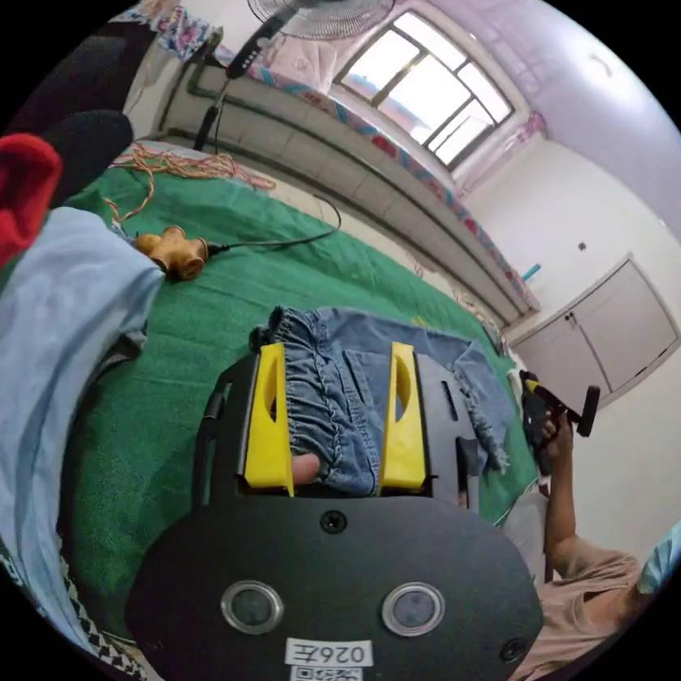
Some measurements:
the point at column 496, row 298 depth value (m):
2.3
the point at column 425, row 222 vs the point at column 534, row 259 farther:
point at column 534, row 259
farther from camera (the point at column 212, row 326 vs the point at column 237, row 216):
point at column 237, row 216
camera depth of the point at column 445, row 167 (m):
3.2
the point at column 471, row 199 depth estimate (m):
3.5
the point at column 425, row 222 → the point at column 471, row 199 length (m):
3.4
